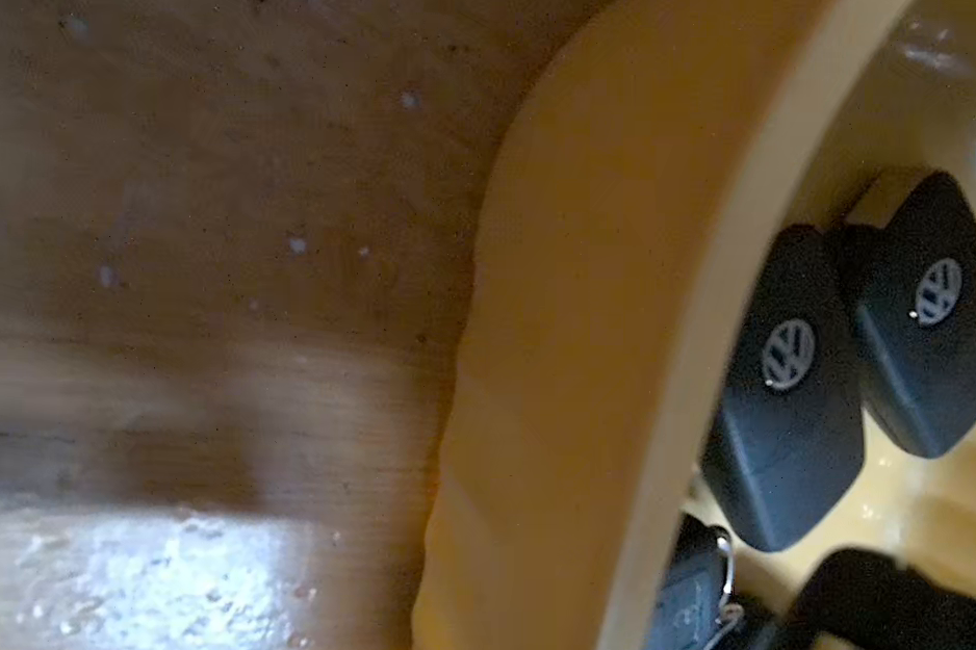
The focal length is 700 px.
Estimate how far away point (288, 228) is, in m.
0.103
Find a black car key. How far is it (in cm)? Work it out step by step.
Pixel: (919, 280)
Edges: (898, 172), (954, 443)
Size in the image = sqrt((954 - 898)^2 + (443 - 172)^2) = 277 px
Actual size ≈ 5.9 cm
Depth = focal length * actual size / size in the image = 700 * 5.9 / 277 = 14.9 cm
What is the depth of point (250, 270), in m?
0.103
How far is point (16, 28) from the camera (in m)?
0.083
